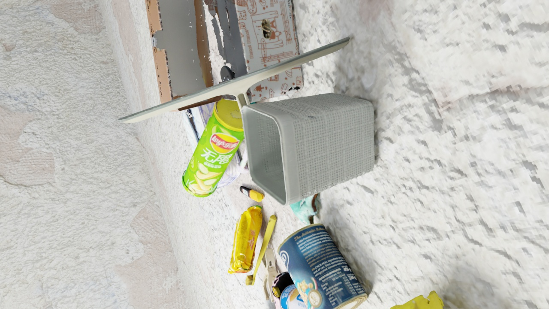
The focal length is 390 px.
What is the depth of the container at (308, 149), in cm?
41.4
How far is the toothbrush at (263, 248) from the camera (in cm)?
76.2
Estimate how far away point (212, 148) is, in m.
0.671
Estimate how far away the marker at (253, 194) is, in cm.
79.5
